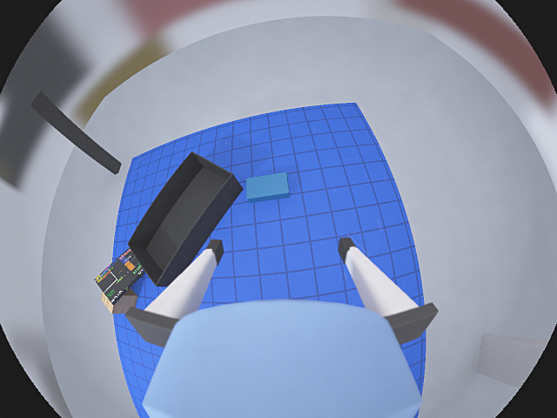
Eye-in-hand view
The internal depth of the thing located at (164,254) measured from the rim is 5cm.
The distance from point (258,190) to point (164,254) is 21cm.
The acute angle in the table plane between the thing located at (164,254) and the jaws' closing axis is 55 degrees.
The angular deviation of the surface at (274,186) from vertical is 90 degrees.
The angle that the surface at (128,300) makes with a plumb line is 0 degrees.
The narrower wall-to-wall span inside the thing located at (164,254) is 10cm.
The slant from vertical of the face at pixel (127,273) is 53 degrees.
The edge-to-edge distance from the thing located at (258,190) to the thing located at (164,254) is 1cm.
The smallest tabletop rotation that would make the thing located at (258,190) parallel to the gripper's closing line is 4 degrees.
